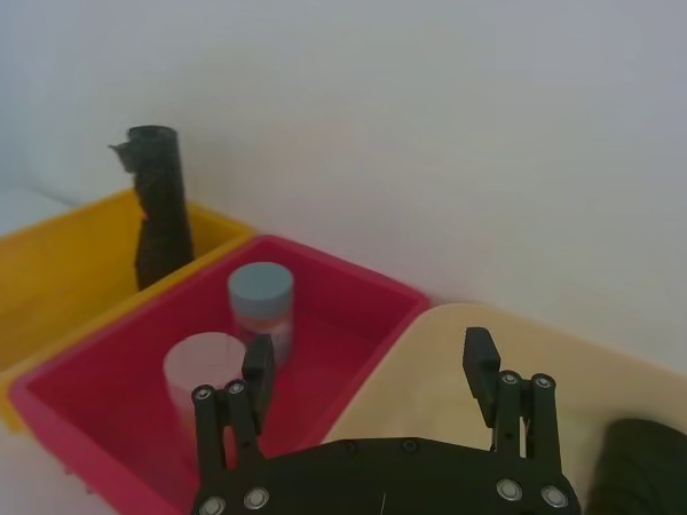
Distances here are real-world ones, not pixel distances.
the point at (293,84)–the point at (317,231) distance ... 126 millimeters
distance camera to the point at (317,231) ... 408 millimeters
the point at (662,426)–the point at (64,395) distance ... 399 millimeters
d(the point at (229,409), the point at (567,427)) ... 290 millimeters
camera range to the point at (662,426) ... 300 millimeters
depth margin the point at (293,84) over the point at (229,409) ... 212 millimeters
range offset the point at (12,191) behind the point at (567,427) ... 291 millimeters
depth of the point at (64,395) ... 290 millimeters
